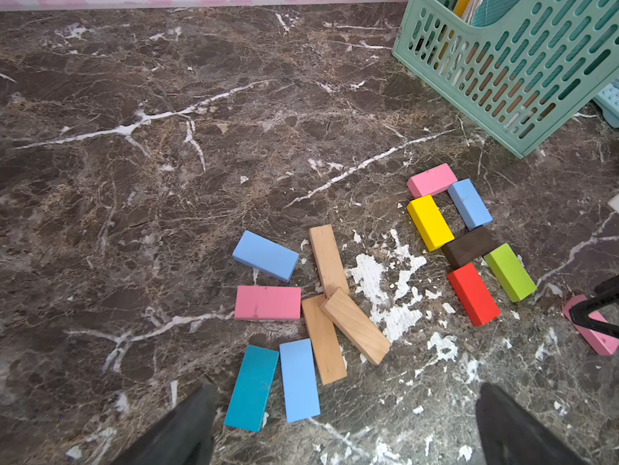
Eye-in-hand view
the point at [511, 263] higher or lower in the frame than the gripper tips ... Higher
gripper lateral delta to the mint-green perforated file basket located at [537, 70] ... Right by 23.3 centimetres
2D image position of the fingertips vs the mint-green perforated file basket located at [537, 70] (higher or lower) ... Lower
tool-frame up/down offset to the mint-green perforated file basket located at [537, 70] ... Up by 11.2 centimetres
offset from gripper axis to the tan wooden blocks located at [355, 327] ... Right by 0.7 centimetres / down by 9.8 centimetres
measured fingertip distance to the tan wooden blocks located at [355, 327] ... 16.9 centimetres
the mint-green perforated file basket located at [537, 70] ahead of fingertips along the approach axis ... 32.4 centimetres
